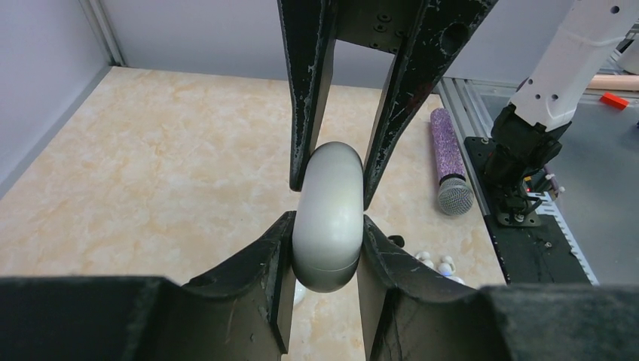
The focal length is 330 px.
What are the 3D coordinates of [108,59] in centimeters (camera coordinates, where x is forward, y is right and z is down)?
(71.3, -47.8, -26.8)

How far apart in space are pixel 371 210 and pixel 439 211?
4.29 inches

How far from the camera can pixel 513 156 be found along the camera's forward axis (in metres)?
0.47

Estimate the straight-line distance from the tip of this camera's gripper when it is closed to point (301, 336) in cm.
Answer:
27.4

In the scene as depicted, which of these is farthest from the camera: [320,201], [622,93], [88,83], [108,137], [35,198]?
[622,93]

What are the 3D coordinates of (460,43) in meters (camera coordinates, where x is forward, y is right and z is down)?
(0.102, 0.043, -0.043)

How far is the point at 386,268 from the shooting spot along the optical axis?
0.09 m

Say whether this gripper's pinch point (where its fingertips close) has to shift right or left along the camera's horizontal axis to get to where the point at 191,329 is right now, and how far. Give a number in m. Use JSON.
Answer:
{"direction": "left", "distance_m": 0.019}

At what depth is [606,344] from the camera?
0.098 ft

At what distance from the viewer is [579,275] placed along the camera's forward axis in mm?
445

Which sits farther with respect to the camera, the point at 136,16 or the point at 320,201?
the point at 136,16

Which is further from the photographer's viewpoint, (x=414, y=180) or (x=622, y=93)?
(x=622, y=93)

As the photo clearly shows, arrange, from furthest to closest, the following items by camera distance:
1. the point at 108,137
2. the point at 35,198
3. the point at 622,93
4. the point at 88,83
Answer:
the point at 622,93
the point at 88,83
the point at 108,137
the point at 35,198

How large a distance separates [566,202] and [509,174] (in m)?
0.12

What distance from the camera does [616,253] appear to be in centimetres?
48.0

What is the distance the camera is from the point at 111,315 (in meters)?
0.03

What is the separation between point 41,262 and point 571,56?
0.68 m

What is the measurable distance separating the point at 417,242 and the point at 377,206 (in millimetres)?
80

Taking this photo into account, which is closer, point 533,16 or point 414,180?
point 414,180

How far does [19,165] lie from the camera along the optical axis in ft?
1.63

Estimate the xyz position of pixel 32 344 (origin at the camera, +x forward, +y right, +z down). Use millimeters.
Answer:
(31, -28, 16)

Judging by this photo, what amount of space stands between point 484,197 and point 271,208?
345mm

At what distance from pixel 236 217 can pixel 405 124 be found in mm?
385

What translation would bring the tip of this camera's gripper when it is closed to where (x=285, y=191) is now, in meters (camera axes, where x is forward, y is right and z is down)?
(0.356, -0.061, -0.002)

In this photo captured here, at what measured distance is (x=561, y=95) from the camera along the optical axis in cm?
39.0

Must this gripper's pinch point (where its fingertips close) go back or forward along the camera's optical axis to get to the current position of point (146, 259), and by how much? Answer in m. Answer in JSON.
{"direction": "forward", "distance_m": 0.265}

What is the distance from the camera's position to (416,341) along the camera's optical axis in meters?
0.06
